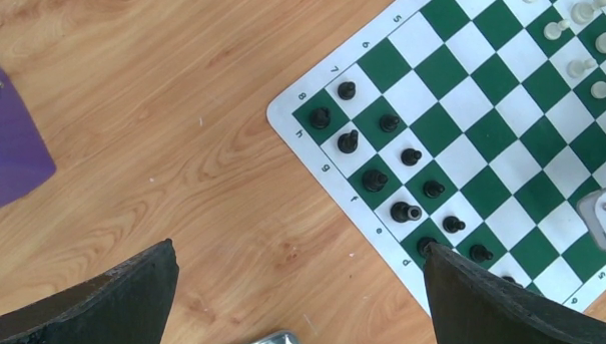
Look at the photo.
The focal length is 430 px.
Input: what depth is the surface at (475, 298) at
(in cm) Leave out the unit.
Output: 10.4
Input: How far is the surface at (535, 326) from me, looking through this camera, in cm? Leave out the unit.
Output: 7.9
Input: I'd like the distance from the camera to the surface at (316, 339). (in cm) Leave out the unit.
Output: 37.3
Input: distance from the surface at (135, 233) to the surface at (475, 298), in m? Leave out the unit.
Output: 0.319
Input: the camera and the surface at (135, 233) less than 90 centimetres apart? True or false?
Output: True.
